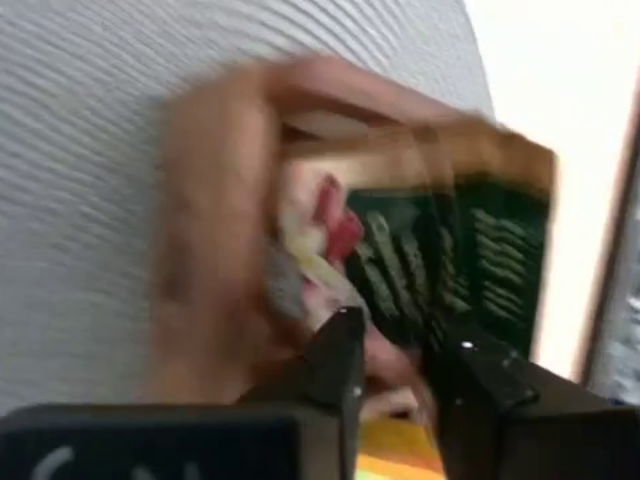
**At what distance from the camera does the point at (470, 326) appear? No need to be exact. Spell it out.**
Nine centimetres.

**Tell me how far into the scene the point at (248, 292) sits, measured from the camera. No need to be exact. Spell it out.**
Ten centimetres.

**Estimate depth: the point at (435, 174). No need to be exact. Spell it out.**
Ten centimetres.

